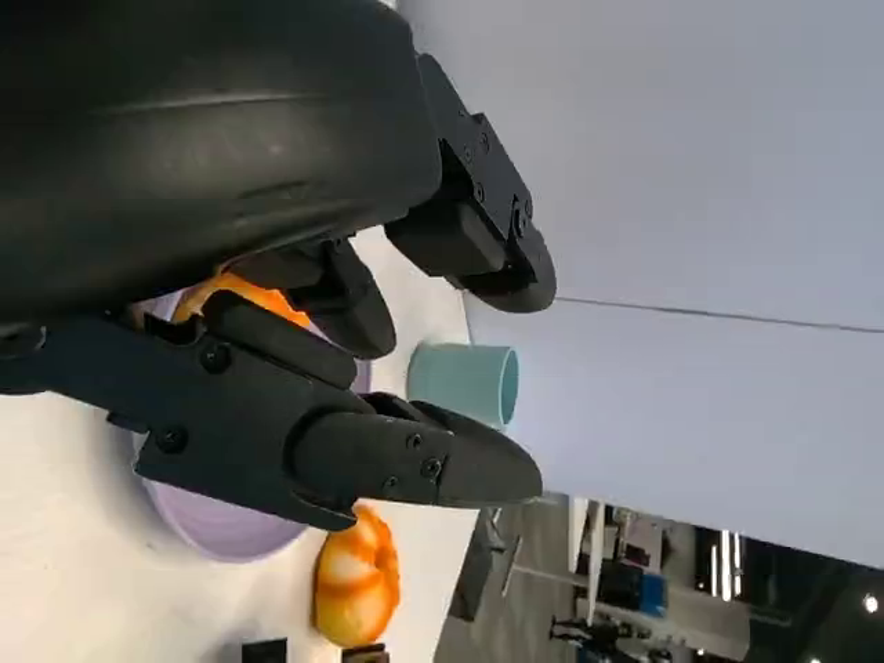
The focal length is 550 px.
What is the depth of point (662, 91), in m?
0.434
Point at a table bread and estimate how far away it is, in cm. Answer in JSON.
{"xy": [355, 594], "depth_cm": 39.4}
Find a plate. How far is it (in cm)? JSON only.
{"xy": [220, 525], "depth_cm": 29.9}
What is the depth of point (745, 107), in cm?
41.6
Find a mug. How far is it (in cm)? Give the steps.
Location: (470, 384)
Edges: (406, 379), (517, 389)
Size in pixels = √((517 - 406)² + (389 - 379)²) = 111 px
Physical size ≈ 11.2 cm
Depth = focal length · physical size / size in pixels = 550 · 11.2 / 111 = 55.5 cm
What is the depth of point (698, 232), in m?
0.492
